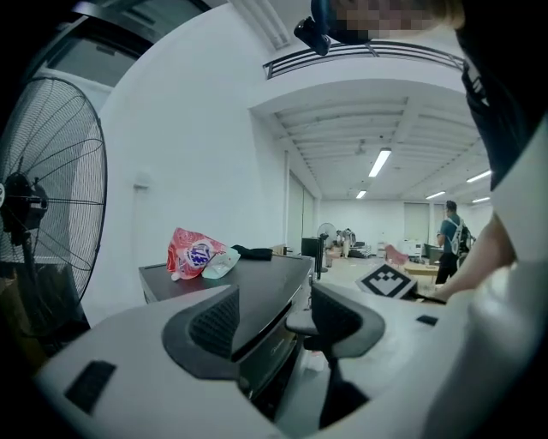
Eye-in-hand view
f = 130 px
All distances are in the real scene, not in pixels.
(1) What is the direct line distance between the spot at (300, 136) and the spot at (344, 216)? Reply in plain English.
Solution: A straight line from the spot at (300, 136) to the spot at (344, 216) would be 141.9in long.
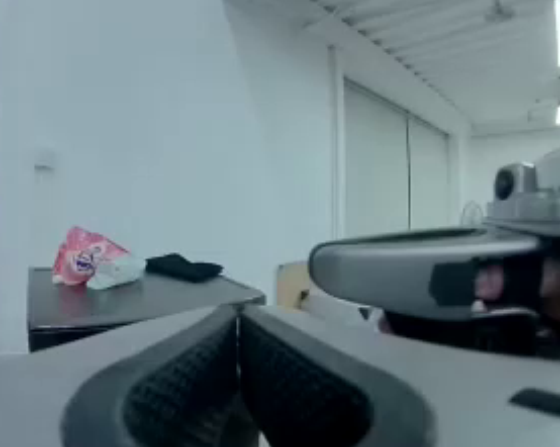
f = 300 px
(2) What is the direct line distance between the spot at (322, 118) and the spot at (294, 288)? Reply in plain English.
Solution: A straight line from the spot at (322, 118) to the spot at (294, 288) would be 49.5in long.
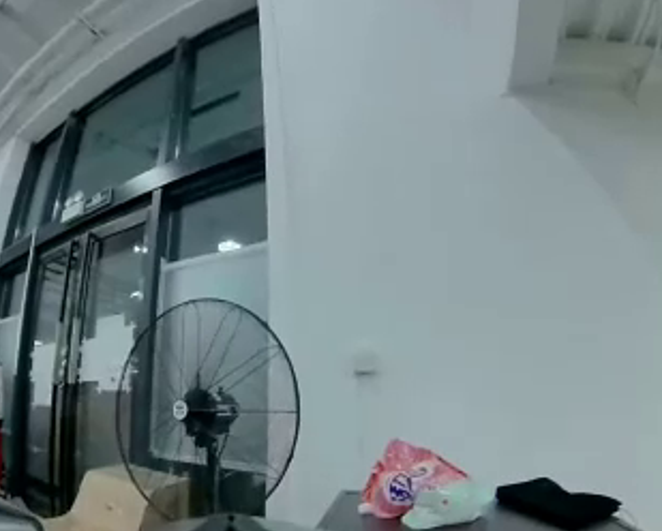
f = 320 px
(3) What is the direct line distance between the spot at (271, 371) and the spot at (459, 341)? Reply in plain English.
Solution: A straight line from the spot at (271, 371) to the spot at (459, 341) would be 27.5in long.
